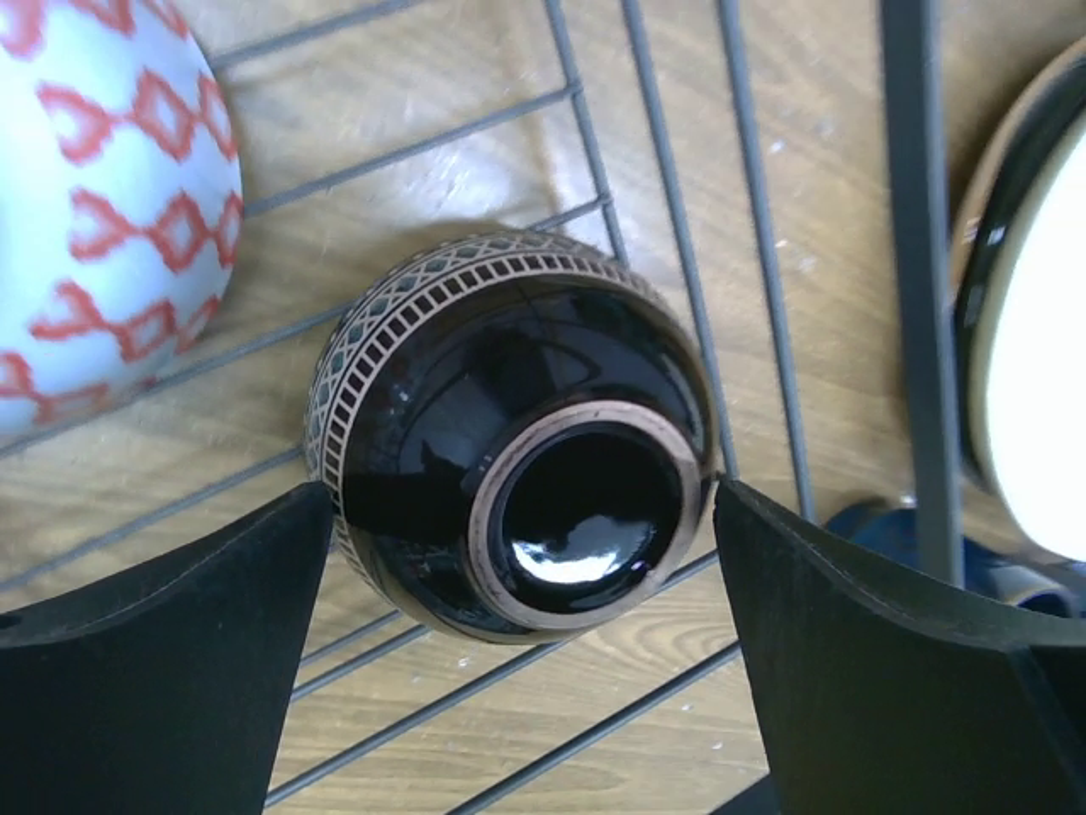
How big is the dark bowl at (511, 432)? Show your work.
Physical size ≈ 9.2 cm
Edge pixels: (439, 246), (586, 628)
Size in pixels = √((586 - 439)² + (628 - 246)²) = 409 px
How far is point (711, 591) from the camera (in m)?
0.283
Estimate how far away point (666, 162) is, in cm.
21.3
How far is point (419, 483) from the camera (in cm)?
13.0
